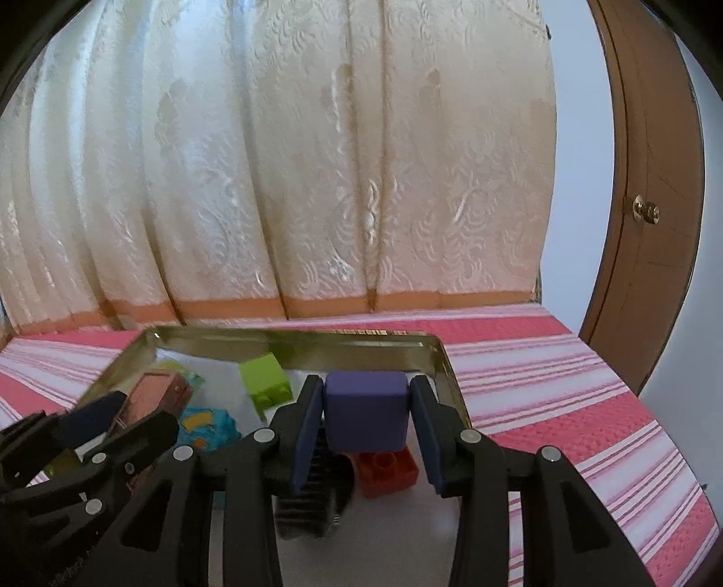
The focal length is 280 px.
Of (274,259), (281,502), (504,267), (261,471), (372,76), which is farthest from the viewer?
(504,267)

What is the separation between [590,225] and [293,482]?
1.971 ft

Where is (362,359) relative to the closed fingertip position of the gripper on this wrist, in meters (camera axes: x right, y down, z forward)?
(-0.003, 0.005, 0.108)

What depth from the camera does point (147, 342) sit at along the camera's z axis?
21.9 cm

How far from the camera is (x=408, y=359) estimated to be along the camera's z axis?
0.233 metres

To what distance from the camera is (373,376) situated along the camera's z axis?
121 mm

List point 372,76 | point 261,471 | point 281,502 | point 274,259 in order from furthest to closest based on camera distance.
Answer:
point 274,259
point 372,76
point 281,502
point 261,471

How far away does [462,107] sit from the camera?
216 mm

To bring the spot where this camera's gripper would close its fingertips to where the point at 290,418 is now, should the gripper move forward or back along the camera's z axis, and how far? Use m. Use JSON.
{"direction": "back", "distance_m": 0.041}

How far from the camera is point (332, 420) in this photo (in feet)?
0.378

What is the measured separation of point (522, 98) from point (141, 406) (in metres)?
0.420

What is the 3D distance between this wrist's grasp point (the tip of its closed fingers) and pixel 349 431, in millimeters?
23

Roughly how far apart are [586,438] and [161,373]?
1.030 feet

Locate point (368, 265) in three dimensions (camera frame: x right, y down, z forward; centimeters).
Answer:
(0.4, -5.2, 31.6)

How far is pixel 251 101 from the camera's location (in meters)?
0.211

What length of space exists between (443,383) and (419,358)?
3.7cm

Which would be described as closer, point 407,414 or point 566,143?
point 407,414

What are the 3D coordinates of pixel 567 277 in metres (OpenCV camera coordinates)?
(0.400, -0.067, 0.438)

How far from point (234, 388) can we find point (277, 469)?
7.08 inches

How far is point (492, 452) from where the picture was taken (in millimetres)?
68

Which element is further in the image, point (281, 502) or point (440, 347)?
point (440, 347)

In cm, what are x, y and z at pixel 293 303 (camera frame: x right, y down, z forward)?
(-8.7, -0.9, 33.2)

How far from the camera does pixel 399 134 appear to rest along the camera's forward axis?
0.733 ft

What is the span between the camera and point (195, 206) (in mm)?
246

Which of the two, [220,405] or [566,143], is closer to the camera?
[220,405]

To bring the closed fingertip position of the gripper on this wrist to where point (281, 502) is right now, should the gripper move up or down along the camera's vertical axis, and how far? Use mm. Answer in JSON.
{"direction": "down", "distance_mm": 53}

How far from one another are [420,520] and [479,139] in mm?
338
